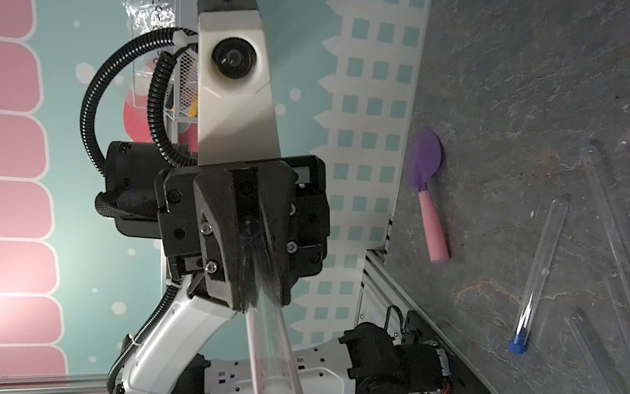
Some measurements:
which of the spot at pixel <59, 77> and the spot at pixel <585, 307> does the camera see from farther away The spot at pixel <59, 77>
Which one is more in the foreground, the spot at pixel <395, 77> or the spot at pixel <241, 381>? The spot at pixel <241, 381>
Estimate the real-world distance between the spot at pixel <59, 77> and the spot at pixel <518, 85>. About 675 millimeters
What's the range from the camera to the spot at pixel <518, 85>? About 482 millimeters
How far does the spot at pixel <521, 199> lie from the point of view of this shot? About 460 millimeters
How far off is the spot at pixel <151, 295> from whoever took this picture? About 756 millimeters
Determine the distance from the spot at pixel <241, 381> to the spot at pixel <395, 77>. About 579 millimeters
